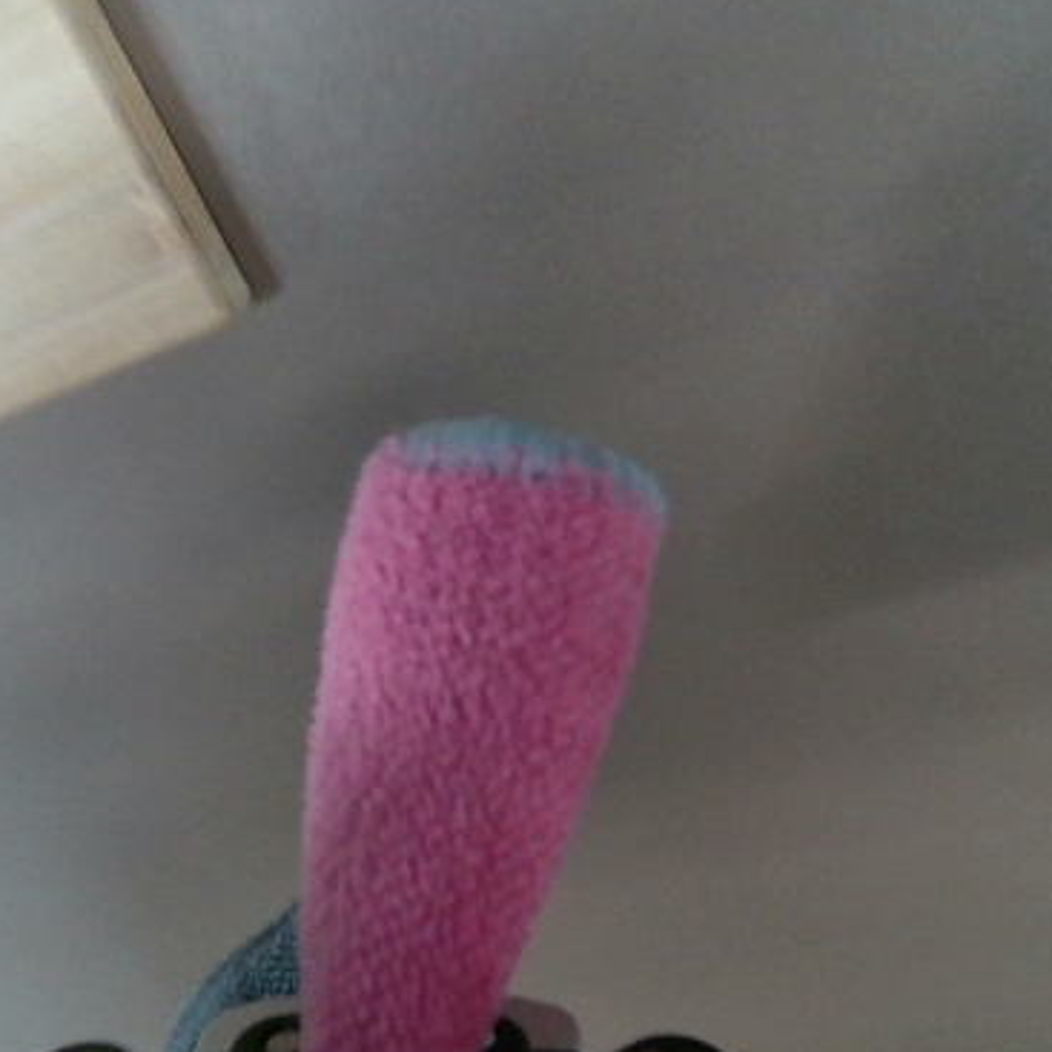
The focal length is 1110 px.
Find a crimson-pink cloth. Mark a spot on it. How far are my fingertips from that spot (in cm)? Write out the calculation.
Where the fingertips would meet: at (409, 944), depth ≈ 16.4 cm
Crimson-pink cloth: at (497, 548), depth ≈ 12.2 cm
Ahead = object depth - fingertip depth = 12.2 - 16.4 = -4.2 cm
Right of the fingertips ≈ 1.2 cm
Down from the fingertips ≈ -5.9 cm
Distance = √(ahead² + right² + down²) = √((-4.2)² + 1.2² + (-5.9)²) = 7.3 cm
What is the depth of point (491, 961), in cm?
12.9
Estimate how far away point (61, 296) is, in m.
0.31
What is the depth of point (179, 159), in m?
0.29
